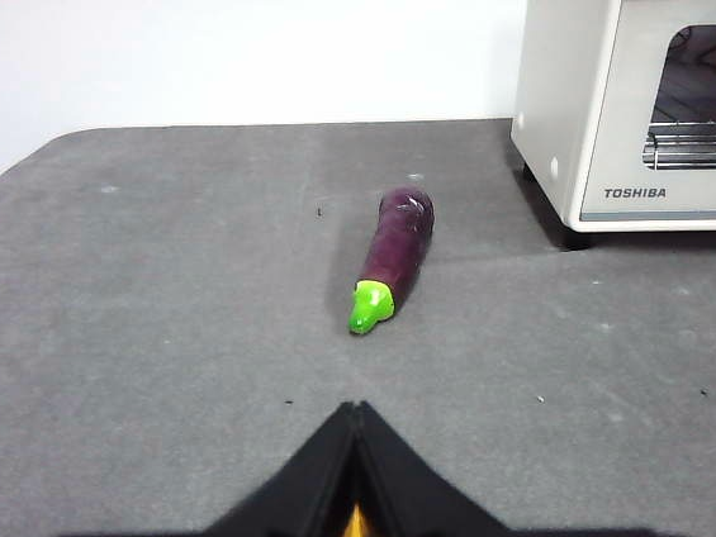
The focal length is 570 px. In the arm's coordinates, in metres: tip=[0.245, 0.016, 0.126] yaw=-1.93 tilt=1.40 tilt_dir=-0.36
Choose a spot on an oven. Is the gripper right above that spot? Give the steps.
Oven: pixel (635, 114)
Where the gripper would land: below the picture
Offset right in the picture ≈ 0.177 m
Offset up in the picture ≈ 0.281 m
Picture right, in the arm's axes = (cos(yaw), sin(yaw)) = (cos(-1.93), sin(-1.93)) = (-0.352, -0.936)
Picture up, in the arm's axes = (-sin(yaw), cos(yaw)) = (0.936, -0.352)
Move = offset right × picture right + offset up × picture up = 0.177 × (-0.352, -0.936) + 0.281 × (0.936, -0.352) = (0.201, -0.265) m
New position = tip + move = (0.245, 0.016) + (0.201, -0.265) = (0.446, -0.249) m
Length of the move = √(0.201² + (-0.265)²) = 0.333 m
Lined up (within 0.02 m)? 0.333 ≥ 0.02, so no
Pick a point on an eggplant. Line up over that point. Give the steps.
Eggplant: pixel (394, 252)
Where the gripper would land: below the picture
Offset right in the picture ≈ 0.027 m
Offset up in the picture ≈ 0.259 m
Picture right, in the arm's axes = (cos(yaw), sin(yaw)) = (cos(-1.93), sin(-1.93)) = (-0.352, -0.936)
Picture up, in the arm's axes = (-sin(yaw), cos(yaw)) = (0.936, -0.352)
Move = offset right × picture right + offset up × picture up = 0.027 × (-0.352, -0.936) + 0.259 × (0.936, -0.352) = (0.233, -0.116) m
New position = tip + move = (0.245, 0.016) + (0.233, -0.116) = (0.478, -0.100) m
Length of the move = √(0.233² + (-0.116)²) = 0.260 m
Lined up already (within 0.02 m)? 0.260 ≥ 0.02, so no
